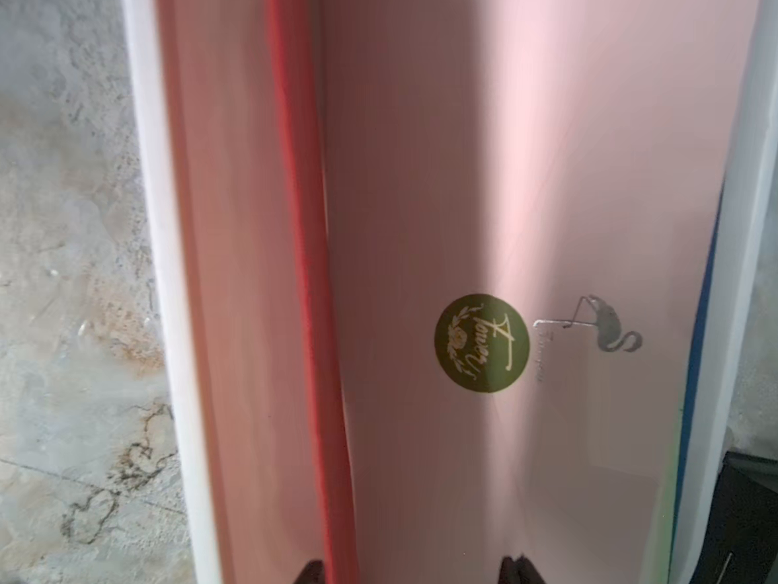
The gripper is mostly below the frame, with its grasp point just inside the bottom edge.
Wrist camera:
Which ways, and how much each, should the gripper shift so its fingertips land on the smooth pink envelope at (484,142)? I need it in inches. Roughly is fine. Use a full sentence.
In gripper coordinates, the offset from the fingertips to the smooth pink envelope at (484,142) is 1 inch right, 3 inches up and 3 inches forward.
